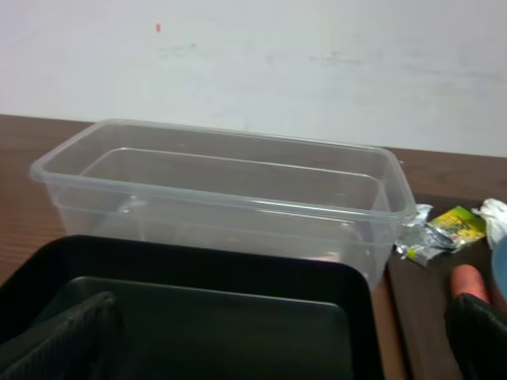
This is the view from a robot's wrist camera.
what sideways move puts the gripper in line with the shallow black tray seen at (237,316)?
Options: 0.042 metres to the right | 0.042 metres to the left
0.042 metres to the left
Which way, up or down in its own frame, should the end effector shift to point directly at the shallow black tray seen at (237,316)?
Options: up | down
down
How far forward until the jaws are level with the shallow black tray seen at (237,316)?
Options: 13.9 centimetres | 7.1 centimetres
13.9 centimetres
